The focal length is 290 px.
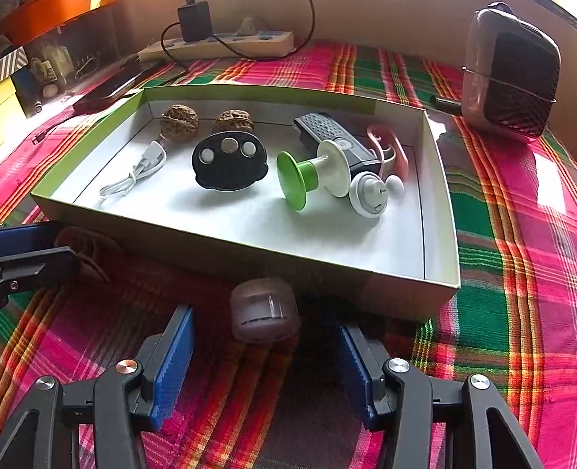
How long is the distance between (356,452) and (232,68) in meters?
0.394

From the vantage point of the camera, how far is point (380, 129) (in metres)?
0.191

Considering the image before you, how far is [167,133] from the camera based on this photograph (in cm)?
19.9

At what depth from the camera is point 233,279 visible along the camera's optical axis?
133mm

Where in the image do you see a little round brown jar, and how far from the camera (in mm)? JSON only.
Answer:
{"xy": [265, 309], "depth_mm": 104}

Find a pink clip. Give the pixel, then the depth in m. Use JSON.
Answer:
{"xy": [392, 151], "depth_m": 0.184}

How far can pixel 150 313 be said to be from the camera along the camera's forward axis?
128mm

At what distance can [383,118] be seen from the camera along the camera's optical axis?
19.7 cm

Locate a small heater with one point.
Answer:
(510, 80)

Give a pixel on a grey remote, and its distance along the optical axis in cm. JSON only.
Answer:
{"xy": [321, 128], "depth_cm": 18.2}

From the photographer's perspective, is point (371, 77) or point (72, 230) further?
point (371, 77)

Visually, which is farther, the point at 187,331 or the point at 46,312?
the point at 46,312

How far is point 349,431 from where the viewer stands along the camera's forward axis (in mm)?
96

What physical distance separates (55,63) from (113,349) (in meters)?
0.556

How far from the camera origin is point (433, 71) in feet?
1.177

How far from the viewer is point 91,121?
262 millimetres

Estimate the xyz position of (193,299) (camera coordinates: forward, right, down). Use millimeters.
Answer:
(133, -46, 32)

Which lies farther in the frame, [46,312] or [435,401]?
[46,312]

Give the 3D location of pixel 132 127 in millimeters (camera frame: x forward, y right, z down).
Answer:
(219, -137, -97)

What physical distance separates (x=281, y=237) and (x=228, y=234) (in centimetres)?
2.9

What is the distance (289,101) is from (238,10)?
1.216 ft
